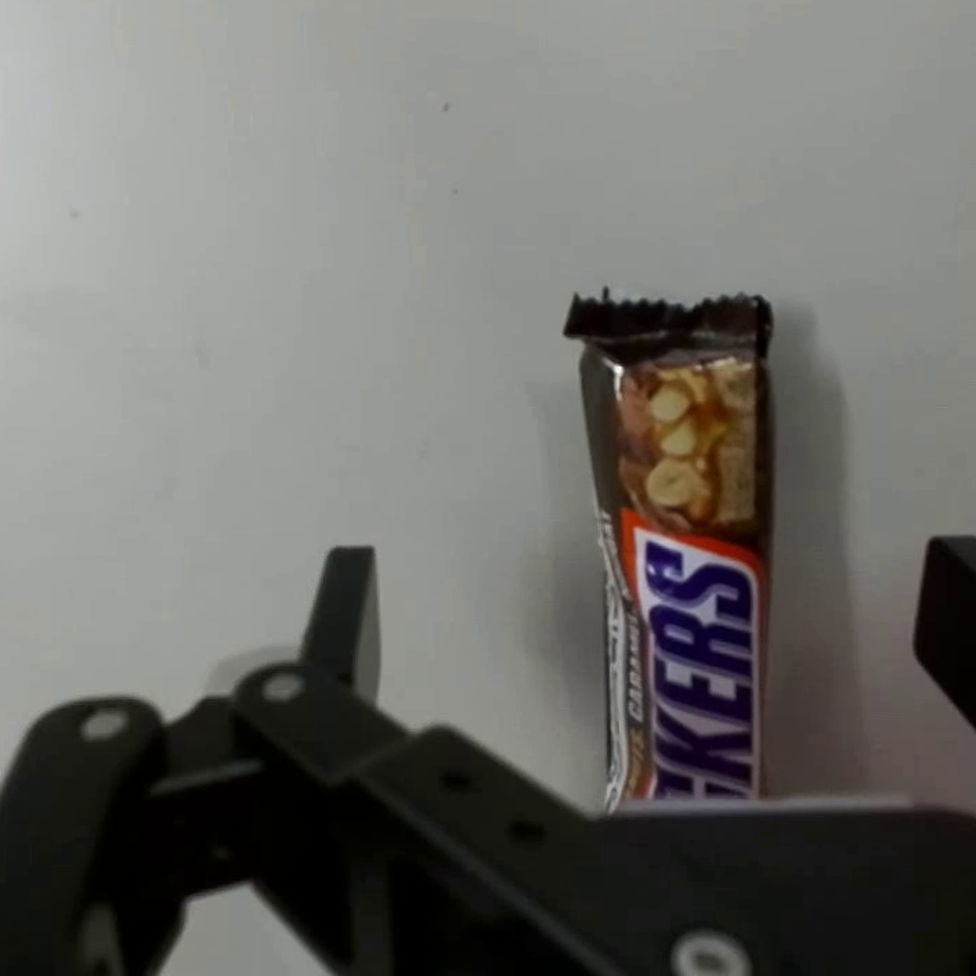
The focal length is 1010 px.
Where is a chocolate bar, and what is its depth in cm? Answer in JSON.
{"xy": [673, 372], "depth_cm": 16.0}
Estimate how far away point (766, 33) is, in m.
0.169
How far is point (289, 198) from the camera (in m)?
0.180
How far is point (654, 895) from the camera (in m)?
0.075
